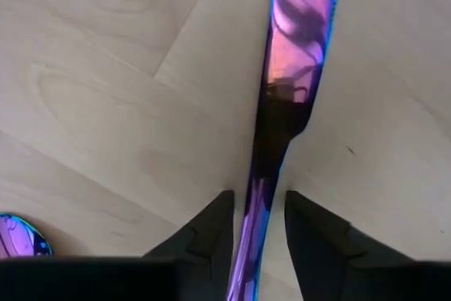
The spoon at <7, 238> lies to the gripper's left.
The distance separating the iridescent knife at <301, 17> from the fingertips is 0.066 m.
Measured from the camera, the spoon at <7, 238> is 0.108 m away.
